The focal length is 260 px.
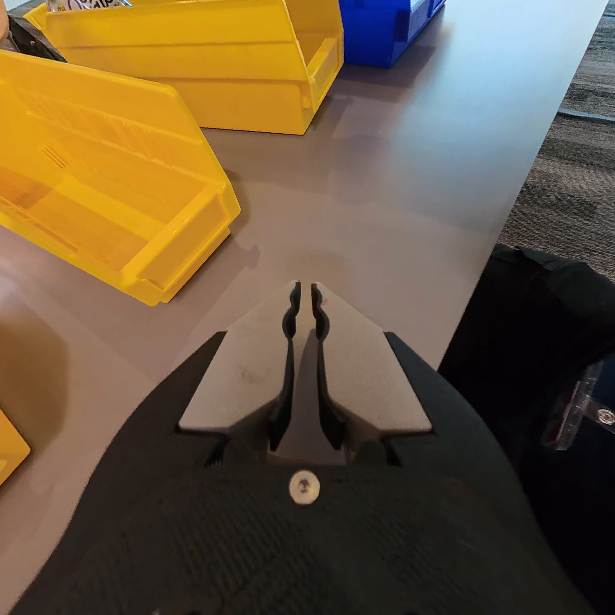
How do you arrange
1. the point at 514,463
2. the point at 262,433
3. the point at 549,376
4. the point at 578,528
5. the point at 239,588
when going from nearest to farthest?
the point at 239,588 < the point at 262,433 < the point at 578,528 < the point at 514,463 < the point at 549,376

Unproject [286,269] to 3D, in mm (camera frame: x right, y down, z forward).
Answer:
(-16, -29, 202)

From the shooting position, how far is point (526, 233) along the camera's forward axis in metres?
1.047

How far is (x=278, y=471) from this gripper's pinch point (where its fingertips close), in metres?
0.111

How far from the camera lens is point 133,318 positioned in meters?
0.201

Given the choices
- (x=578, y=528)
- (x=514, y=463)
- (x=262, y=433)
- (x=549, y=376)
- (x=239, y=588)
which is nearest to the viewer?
(x=239, y=588)

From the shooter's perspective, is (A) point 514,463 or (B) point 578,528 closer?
(B) point 578,528

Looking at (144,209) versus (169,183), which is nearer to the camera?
(169,183)

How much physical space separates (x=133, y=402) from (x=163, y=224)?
0.154 meters

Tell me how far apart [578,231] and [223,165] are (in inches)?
54.45

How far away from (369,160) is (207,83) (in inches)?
6.88

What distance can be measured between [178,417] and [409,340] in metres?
0.139

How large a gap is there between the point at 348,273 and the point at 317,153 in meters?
0.147

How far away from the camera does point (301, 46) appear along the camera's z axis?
0.860 ft

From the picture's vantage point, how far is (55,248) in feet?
0.427

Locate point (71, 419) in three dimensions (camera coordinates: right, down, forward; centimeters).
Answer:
(-15.8, 7.5, 17.2)

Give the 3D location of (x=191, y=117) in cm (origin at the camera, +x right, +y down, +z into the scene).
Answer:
(-6.8, -11.2, 15.2)

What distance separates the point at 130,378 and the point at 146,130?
0.173 meters

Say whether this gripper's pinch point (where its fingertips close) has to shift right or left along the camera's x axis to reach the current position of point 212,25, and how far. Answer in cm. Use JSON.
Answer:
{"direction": "left", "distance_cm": 7.5}

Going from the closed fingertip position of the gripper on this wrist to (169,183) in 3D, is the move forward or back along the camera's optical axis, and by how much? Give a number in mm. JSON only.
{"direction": "forward", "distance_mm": 64}

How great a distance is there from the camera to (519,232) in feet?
3.460

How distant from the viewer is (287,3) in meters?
0.238

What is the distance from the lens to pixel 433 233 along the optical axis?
0.198 meters

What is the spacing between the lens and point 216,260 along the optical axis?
21.6 centimetres

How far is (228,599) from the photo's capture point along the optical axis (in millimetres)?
38

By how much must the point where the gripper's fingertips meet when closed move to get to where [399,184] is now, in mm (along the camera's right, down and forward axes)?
(81, -93, 73)
